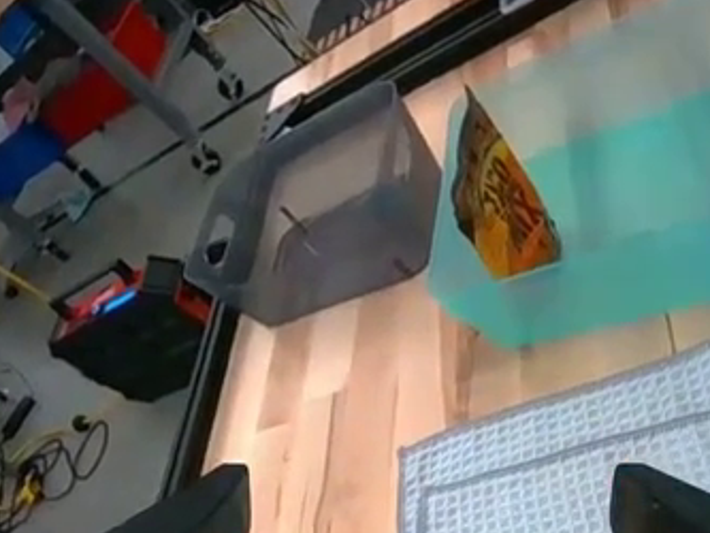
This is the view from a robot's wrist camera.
[INFO] left or right the orange-brown taco seasoning packet seen at column 504, row 222: right
